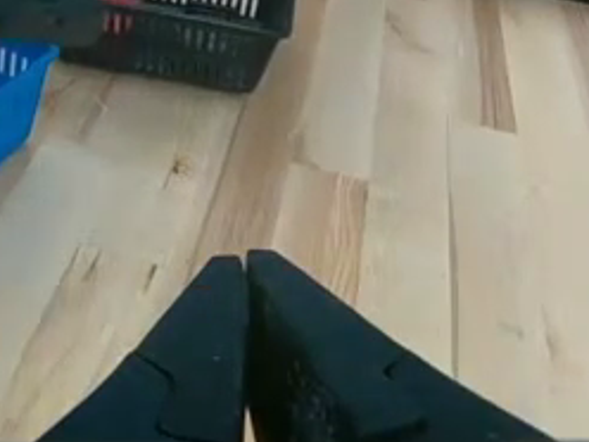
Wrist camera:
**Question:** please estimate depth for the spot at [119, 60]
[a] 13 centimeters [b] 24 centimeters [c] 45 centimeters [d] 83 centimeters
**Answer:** c

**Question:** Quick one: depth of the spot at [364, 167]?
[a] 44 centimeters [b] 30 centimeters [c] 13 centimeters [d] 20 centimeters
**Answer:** a

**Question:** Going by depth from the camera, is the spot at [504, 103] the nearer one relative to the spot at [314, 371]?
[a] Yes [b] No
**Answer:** b

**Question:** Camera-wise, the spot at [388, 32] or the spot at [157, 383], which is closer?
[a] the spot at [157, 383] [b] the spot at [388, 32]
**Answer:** a

